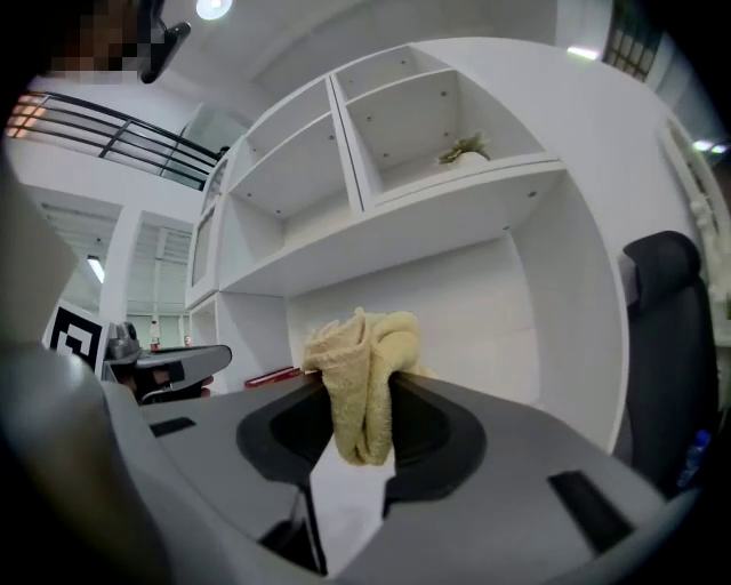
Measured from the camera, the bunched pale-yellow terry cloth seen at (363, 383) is 0.090 meters away.
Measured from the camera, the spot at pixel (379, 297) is 0.447 meters away.
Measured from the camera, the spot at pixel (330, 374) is 0.087 meters away.
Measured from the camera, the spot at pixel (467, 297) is 0.370 meters away.
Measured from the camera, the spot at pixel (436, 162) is 0.404 meters away.
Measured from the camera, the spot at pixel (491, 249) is 0.354 meters away.
